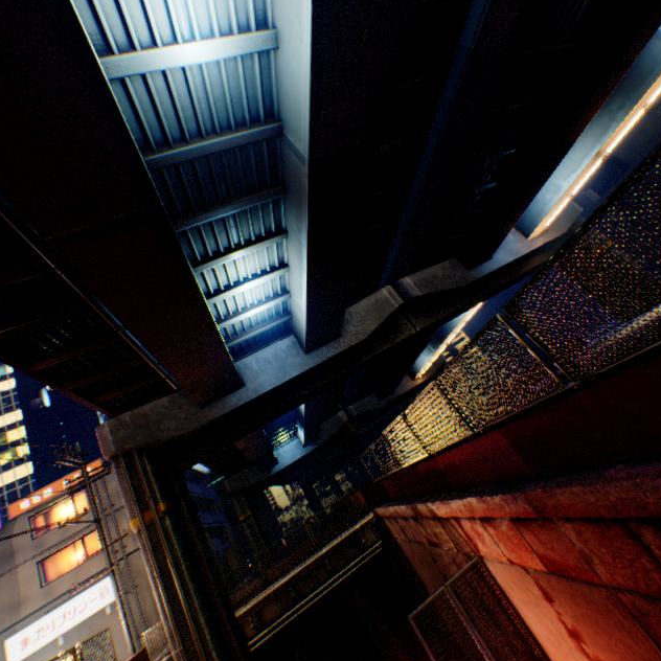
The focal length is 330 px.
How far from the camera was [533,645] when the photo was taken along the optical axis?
738 centimetres

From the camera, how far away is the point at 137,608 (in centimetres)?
2088

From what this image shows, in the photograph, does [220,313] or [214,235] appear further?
[220,313]

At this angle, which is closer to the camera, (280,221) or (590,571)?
(590,571)

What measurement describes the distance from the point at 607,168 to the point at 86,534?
50407mm

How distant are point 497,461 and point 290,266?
30.5 ft

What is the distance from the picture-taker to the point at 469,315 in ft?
102

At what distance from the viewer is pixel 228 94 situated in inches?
280

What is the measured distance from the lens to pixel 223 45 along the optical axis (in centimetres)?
619

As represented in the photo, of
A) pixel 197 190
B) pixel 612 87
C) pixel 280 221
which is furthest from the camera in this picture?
pixel 612 87

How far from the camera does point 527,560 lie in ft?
19.6

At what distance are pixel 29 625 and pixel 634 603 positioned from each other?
30.3 m

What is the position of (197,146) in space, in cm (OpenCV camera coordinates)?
(-293, -403, 737)

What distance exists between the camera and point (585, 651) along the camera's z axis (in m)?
5.74

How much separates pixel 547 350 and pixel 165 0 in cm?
799

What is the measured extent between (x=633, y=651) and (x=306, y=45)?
1064cm

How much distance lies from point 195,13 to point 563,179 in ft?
65.7

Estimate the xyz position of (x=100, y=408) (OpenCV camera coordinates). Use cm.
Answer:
(-938, 319, 1371)

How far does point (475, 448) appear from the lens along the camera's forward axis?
246 inches

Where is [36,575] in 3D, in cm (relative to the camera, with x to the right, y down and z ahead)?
(-1867, 1557, 2129)

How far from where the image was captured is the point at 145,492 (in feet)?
45.4

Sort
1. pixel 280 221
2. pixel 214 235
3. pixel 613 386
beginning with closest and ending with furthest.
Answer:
1. pixel 613 386
2. pixel 214 235
3. pixel 280 221

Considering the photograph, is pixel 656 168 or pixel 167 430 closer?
pixel 167 430
